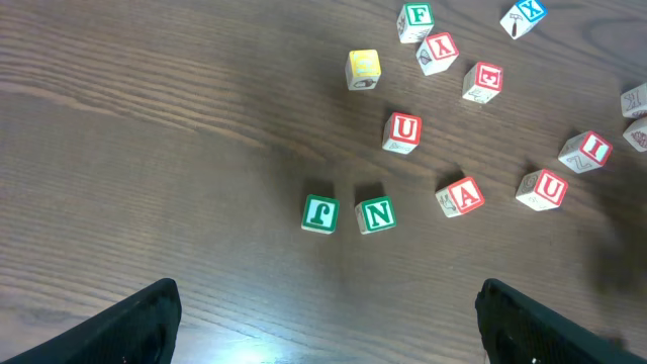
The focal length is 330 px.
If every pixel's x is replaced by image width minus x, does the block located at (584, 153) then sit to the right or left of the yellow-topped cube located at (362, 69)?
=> left
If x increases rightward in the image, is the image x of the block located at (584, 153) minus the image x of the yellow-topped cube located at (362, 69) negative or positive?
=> positive
